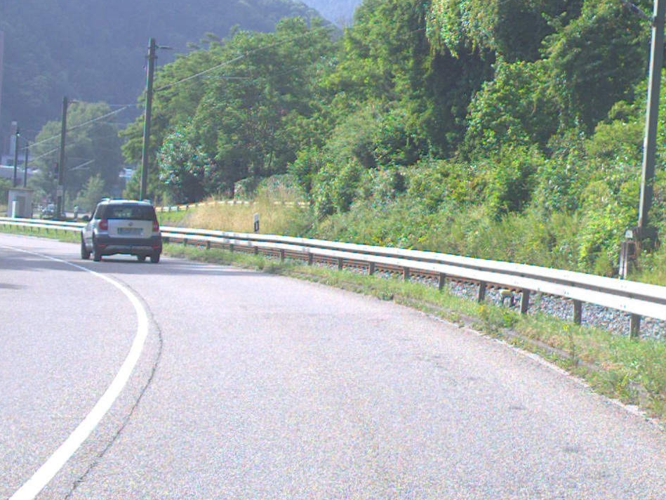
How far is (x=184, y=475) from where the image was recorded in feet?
46.2

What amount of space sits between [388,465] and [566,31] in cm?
6285

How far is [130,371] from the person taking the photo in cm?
2277

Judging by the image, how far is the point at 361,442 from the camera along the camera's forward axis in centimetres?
1600

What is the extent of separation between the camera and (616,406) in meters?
19.2

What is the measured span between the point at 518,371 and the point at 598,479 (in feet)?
31.0

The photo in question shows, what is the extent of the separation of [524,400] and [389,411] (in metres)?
1.59

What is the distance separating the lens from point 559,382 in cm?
2172

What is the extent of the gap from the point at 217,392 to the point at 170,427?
116 inches

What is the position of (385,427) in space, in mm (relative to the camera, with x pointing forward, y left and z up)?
(17133, -373, -1255)

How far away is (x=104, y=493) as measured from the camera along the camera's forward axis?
13.2 metres

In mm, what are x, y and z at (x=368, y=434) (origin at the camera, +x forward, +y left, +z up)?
(16776, -243, -1275)

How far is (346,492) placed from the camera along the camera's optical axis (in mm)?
13241

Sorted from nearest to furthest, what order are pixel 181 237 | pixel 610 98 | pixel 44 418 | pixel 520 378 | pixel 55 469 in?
pixel 55 469
pixel 44 418
pixel 520 378
pixel 181 237
pixel 610 98

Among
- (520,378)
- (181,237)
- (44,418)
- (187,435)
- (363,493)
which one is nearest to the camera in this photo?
(363,493)

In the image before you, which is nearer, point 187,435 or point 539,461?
point 539,461

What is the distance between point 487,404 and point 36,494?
6.77 metres

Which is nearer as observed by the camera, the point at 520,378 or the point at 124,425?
the point at 124,425

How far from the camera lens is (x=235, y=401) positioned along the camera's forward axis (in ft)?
63.7

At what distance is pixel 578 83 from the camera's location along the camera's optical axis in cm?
6672

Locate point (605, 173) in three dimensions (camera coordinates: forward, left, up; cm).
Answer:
(5881, -670, 187)

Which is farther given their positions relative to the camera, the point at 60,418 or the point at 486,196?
the point at 486,196

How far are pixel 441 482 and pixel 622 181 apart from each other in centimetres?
4368
